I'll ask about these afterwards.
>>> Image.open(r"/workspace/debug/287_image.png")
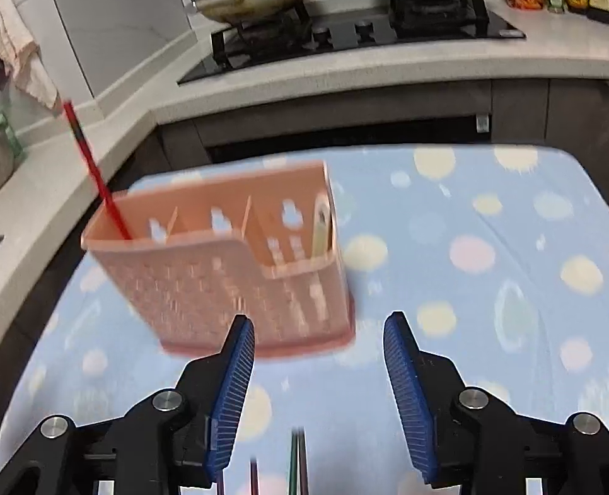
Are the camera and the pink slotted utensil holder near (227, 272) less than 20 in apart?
Yes.

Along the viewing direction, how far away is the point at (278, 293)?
Roughly 10.6 in.

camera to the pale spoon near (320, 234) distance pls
Maybe 11.5 in.

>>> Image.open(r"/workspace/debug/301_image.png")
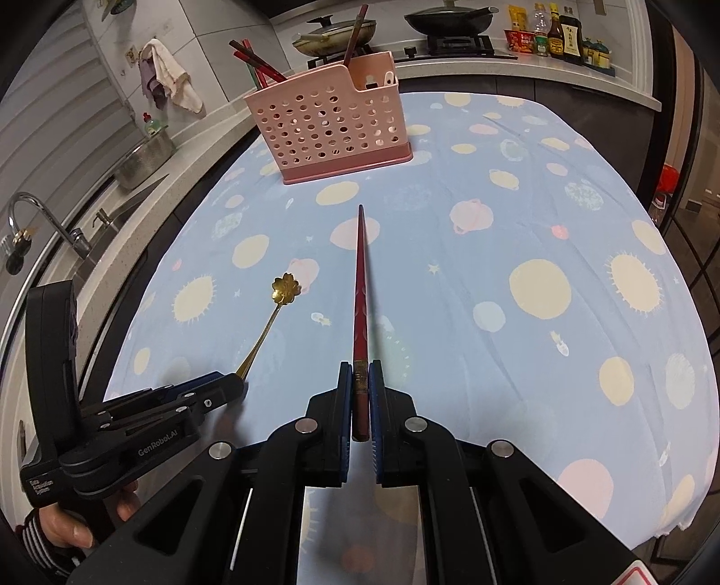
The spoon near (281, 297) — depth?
About 9.1 in.

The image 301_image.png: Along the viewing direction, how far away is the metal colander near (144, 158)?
Roughly 23.2 in.

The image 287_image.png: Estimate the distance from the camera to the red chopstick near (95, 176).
Estimated at 11.2 in.

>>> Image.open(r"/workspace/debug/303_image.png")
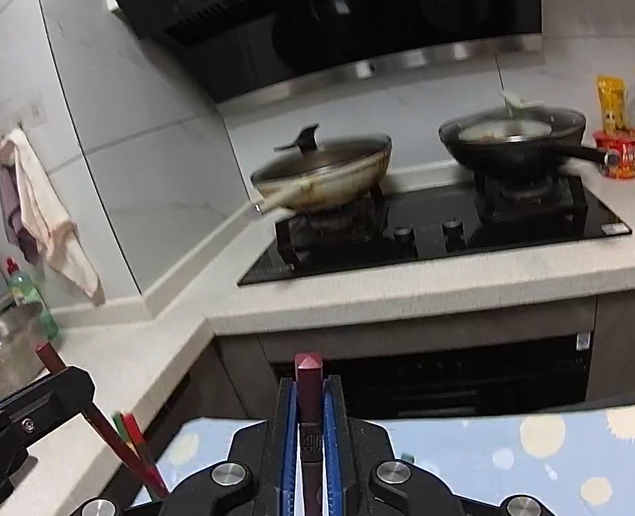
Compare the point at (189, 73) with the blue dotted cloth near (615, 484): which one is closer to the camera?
The blue dotted cloth near (615, 484) is the nearer one.

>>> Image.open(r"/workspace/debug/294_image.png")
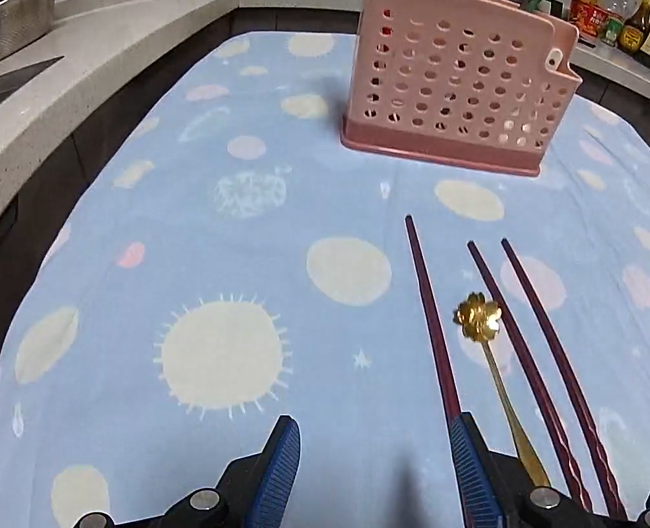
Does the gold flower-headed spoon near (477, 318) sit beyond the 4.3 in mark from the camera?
Yes.

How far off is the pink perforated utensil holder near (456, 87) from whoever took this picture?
Somewhere near 10.6 in.

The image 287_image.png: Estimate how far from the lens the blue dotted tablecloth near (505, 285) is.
Approximately 12.6 in.

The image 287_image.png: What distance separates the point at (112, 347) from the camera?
14.4 in, roughly.

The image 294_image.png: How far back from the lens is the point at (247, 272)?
8.7 in from the camera.

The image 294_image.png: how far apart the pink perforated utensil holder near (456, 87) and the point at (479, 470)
10.6 in or so.

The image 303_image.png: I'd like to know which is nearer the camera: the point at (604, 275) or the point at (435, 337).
Should be the point at (604, 275).

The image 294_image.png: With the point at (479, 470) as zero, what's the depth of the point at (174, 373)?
It's 3.8 in farther away.

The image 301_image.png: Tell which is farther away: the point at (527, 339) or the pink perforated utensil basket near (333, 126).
I'd go with the pink perforated utensil basket near (333, 126).

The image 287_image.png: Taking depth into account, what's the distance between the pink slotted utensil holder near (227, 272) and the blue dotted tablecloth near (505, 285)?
9.6 in

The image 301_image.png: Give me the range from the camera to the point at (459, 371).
Maybe 6.5 in.

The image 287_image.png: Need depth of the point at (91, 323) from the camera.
Looks like 15.7 in.

